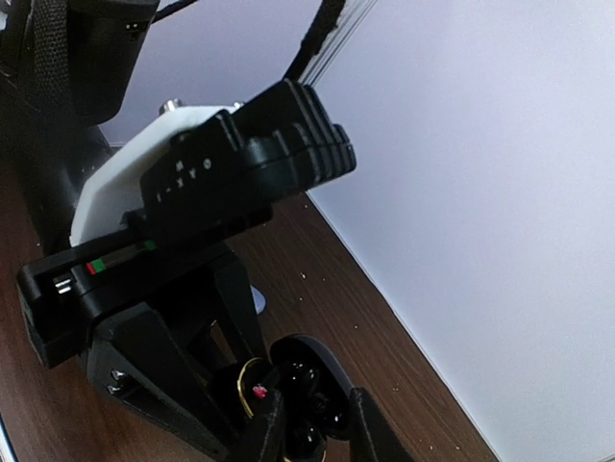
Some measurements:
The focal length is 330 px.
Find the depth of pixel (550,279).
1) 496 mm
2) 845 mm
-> 1)
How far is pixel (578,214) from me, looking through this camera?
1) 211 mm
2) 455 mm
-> 2)
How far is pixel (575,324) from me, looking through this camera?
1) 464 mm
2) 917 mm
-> 1)
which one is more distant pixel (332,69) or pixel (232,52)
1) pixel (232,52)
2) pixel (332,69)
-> 2)
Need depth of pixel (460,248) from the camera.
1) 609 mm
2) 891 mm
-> 1)
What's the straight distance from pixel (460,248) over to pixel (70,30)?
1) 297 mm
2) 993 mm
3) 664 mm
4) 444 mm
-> 3)
